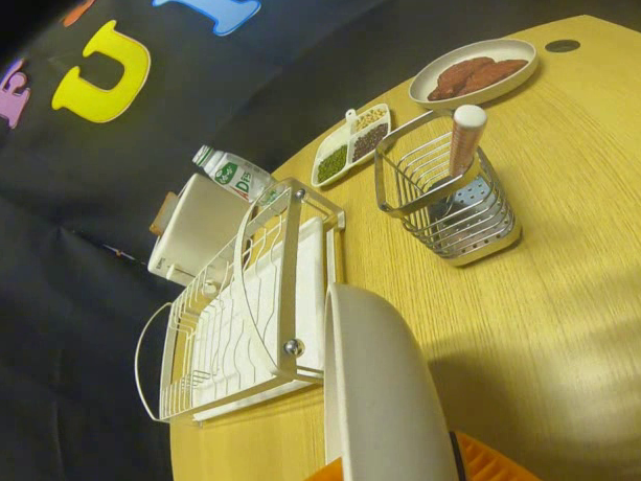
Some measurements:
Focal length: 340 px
**Question:** Distance between the white box @ (197,226) and point (473,213) please
Measure in centimeters. Answer in JSON.
**Answer:** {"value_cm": 46.3}

**Question:** How far is the white box @ (197,226) from me, looking through this camera? Measure in centimeters. Answer in JSON.
**Answer:** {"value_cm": 56.6}

**Question:** What is the direct line distance between the bottle @ (233,173) and the spoon @ (464,139)? Measure in centimeters. Answer in JSON.
**Answer:** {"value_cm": 45.3}

